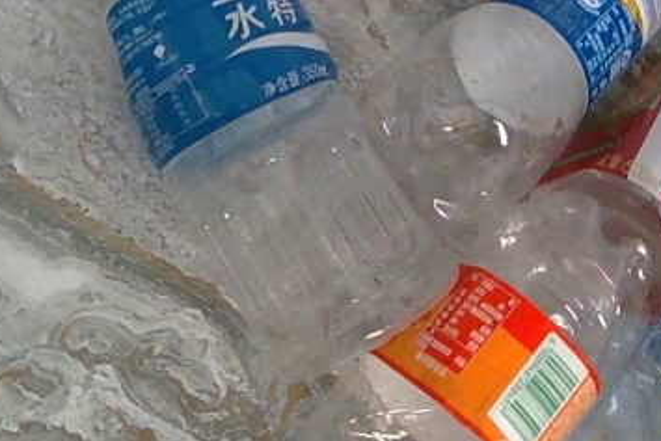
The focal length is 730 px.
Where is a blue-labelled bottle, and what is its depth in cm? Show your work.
Location: (323, 255)
Endpoints: (155, 161), (332, 58)
Size in the image = sqrt((332 - 155)**2 + (161 - 58)**2) = 205 px
Actual size ~ 6.0 cm
Depth = focal length * actual size / size in the image = 730 * 6.0 / 205 = 21.4 cm
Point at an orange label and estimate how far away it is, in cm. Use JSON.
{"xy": [483, 350], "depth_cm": 20.6}
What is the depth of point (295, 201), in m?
0.200
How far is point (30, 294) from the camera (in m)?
0.220
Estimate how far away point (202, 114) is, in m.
0.198
